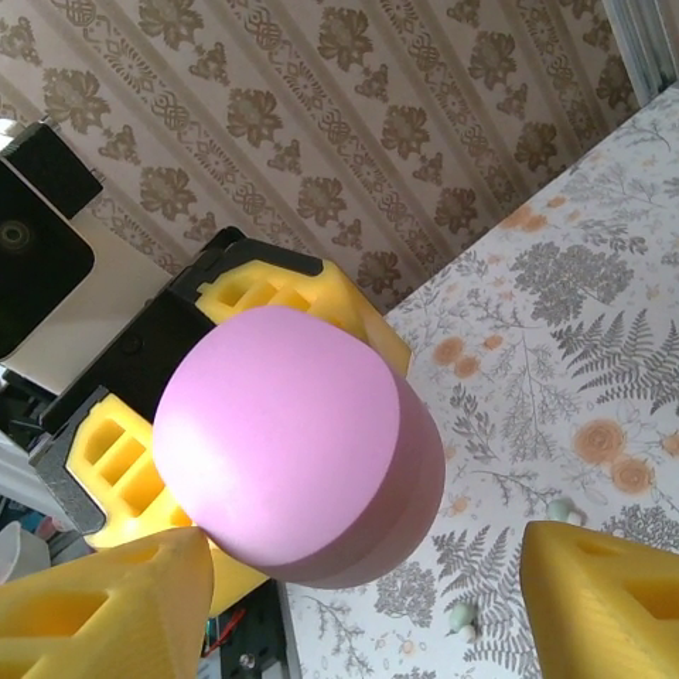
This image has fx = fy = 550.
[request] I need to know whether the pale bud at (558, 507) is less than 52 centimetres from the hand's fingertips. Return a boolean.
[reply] True
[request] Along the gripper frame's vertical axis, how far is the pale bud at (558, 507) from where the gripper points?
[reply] Down: 22.9 centimetres
